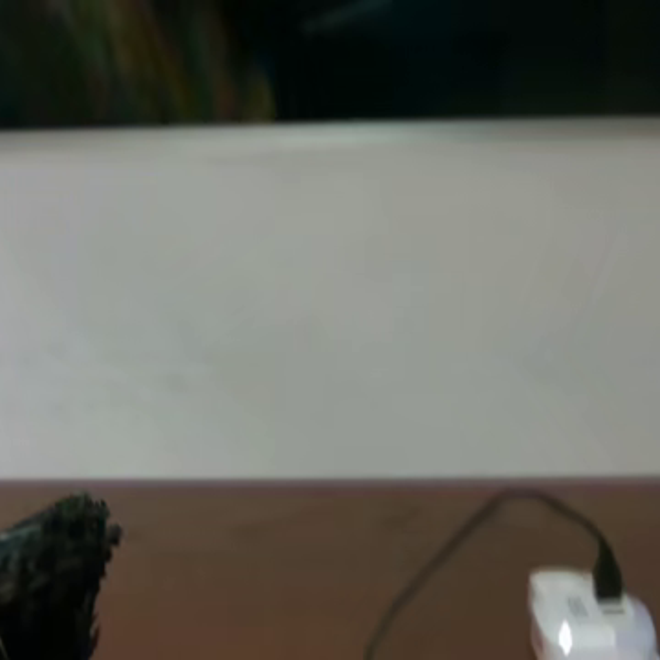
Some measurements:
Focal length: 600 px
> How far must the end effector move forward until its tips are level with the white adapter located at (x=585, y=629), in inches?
~6.7 in
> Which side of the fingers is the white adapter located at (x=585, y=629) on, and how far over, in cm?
Right: 11.6 cm
